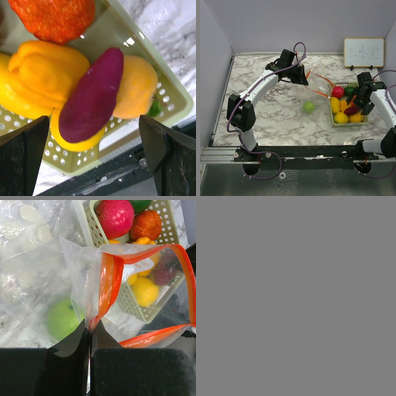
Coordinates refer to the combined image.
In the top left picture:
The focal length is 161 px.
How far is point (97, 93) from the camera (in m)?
0.137
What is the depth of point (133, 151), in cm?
34.8
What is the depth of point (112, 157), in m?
0.220
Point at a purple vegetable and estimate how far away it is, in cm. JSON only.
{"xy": [92, 98], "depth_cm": 13.7}
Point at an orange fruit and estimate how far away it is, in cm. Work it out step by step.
Location: (55, 16)
Edge pixels: (22, 22), (92, 22)
Size in the image = 92 - 22 = 70 px
Actual size: about 6.8 cm
Depth = focal length * actual size / size in the image = 161 * 6.8 / 70 = 15.6 cm
